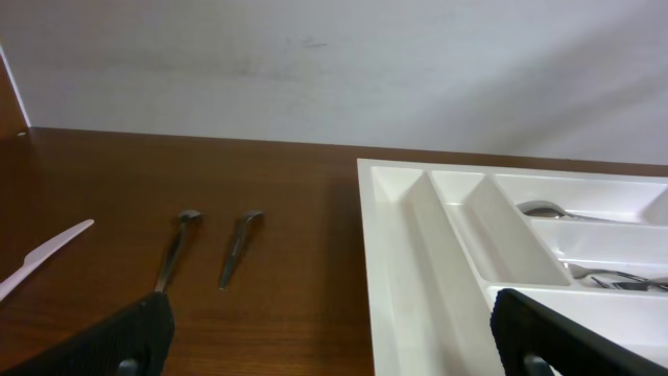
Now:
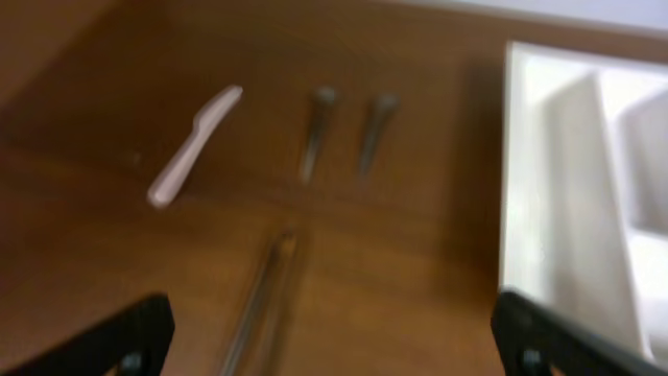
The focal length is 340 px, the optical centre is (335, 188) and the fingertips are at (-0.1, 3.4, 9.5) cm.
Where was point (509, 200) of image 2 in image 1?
[371, 282]
